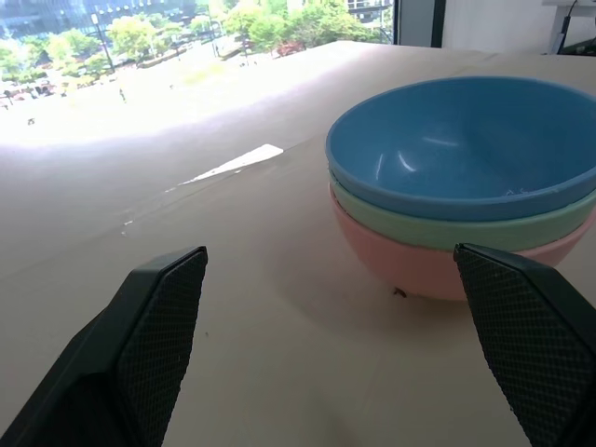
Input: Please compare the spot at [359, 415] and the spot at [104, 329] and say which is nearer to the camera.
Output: the spot at [104, 329]
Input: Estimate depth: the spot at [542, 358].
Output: about 0.067 metres
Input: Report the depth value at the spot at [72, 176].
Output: about 0.439 metres
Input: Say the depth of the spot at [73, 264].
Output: about 0.280 metres
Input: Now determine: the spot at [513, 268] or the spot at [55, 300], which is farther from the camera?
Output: the spot at [55, 300]
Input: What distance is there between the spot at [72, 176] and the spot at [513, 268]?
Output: about 0.486 metres
